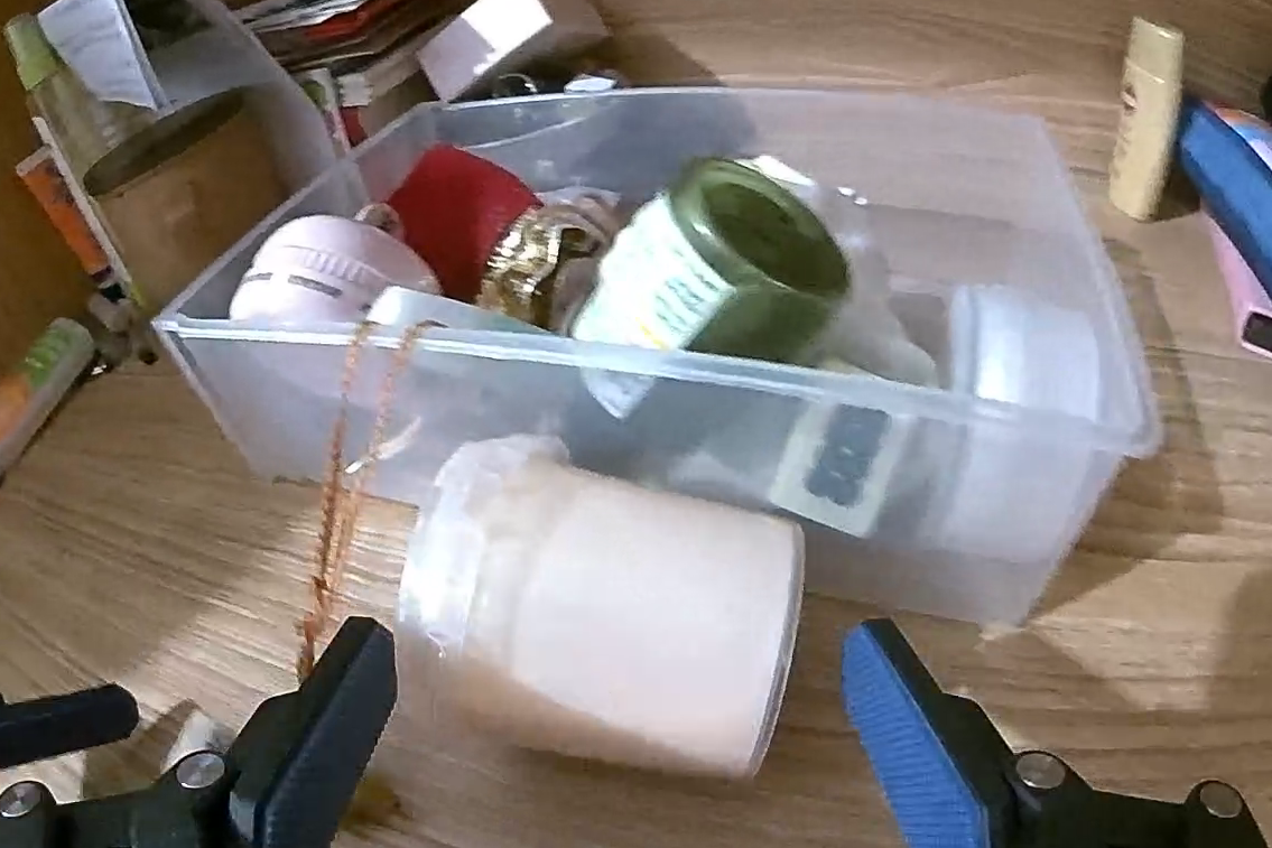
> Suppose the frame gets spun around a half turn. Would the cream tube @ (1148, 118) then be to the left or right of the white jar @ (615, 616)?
left
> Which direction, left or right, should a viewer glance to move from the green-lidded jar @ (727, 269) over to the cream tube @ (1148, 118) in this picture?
right
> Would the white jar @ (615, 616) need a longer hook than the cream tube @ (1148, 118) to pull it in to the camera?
no
